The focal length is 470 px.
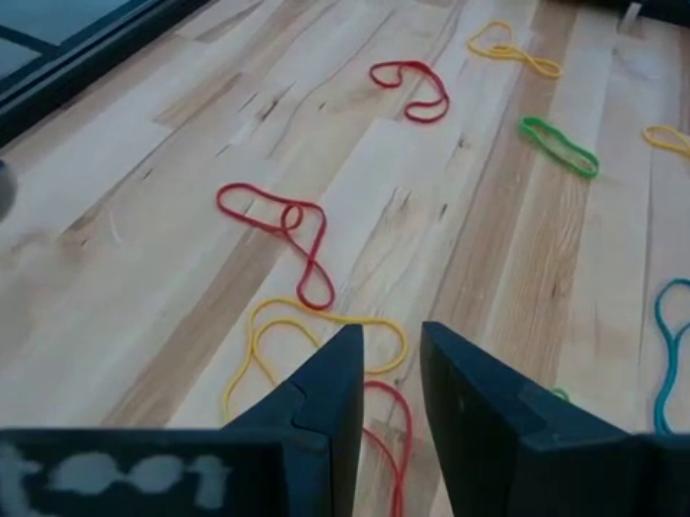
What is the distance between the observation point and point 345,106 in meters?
0.39

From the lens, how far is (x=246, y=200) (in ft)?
1.05

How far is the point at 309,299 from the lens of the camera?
27.5cm

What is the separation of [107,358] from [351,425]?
22.1cm

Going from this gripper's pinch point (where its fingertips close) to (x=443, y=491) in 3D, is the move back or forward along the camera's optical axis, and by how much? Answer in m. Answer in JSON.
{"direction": "forward", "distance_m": 0.106}

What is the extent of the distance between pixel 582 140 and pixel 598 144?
0.042 feet

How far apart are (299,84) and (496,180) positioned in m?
0.19

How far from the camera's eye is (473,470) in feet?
0.24

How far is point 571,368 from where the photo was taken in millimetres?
256

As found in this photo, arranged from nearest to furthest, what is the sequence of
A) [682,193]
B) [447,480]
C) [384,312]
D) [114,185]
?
[447,480] < [384,312] < [114,185] < [682,193]

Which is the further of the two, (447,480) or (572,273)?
(572,273)

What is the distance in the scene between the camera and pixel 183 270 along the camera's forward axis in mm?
282

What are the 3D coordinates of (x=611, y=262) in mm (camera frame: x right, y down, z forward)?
(177, 2, 304)

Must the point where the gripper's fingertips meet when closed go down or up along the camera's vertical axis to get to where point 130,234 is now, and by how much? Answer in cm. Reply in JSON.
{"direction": "up", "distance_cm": 3.5}

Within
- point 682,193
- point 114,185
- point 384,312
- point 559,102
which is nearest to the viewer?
point 384,312

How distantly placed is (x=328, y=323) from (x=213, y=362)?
0.215 feet

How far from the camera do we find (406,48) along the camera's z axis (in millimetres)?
451

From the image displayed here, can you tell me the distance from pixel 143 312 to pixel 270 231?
9.1cm

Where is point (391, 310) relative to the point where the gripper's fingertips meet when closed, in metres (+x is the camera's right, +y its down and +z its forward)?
(0.015, 0.011, 0.164)

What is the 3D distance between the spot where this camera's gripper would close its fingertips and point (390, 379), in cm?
14.6

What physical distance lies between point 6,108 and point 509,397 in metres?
0.40

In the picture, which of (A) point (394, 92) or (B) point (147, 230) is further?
(A) point (394, 92)

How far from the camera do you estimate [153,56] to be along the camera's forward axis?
41.7 cm

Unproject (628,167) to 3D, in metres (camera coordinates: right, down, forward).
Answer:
(0.226, -0.073, 0.364)

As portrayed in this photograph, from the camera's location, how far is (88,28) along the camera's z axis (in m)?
1.94

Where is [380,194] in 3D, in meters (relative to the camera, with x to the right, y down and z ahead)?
(0.025, -0.045, 0.330)

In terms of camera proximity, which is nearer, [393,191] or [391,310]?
[391,310]
